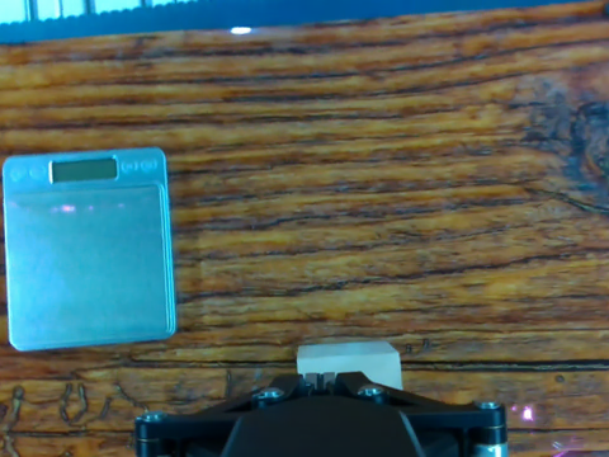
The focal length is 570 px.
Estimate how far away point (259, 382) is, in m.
0.382
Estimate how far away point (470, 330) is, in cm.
38.7
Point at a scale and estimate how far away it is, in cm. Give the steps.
Location: (86, 202)
Endpoints: (83, 153), (93, 344)
Span in pixels = √((93 - 83)² + (344 - 153)²) = 191 px
Physical span ≈ 12.5 cm
Distance from the camera = focal length × physical span / span in pixels = 570 × 12.5 / 191 = 37.3 cm
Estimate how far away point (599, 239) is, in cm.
39.3
